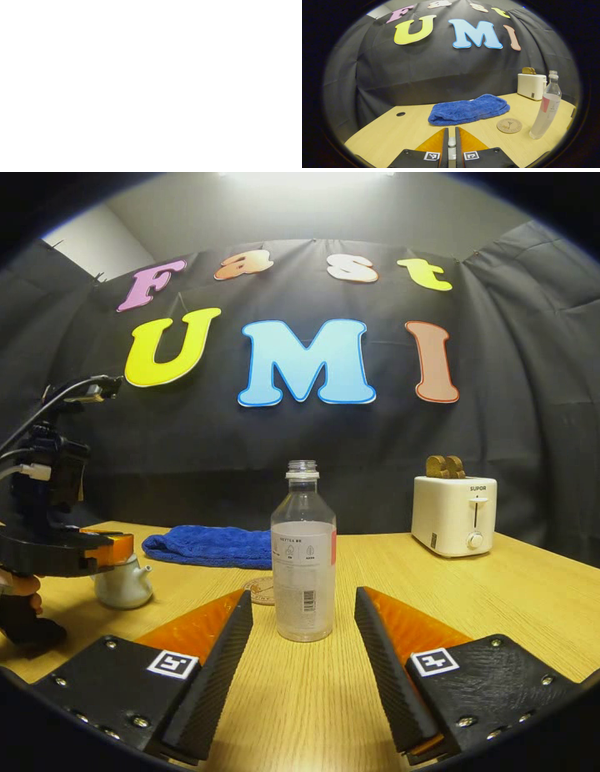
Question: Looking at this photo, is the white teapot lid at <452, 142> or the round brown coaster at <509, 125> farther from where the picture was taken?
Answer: the round brown coaster

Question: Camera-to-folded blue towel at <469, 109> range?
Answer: about 35.0 cm

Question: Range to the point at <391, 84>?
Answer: about 51.9 cm

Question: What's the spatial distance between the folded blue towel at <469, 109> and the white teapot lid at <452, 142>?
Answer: about 28.1 cm

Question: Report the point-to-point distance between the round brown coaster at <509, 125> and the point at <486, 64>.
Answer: about 46.4 cm

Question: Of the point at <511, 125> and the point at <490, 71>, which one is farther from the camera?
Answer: the point at <490, 71>

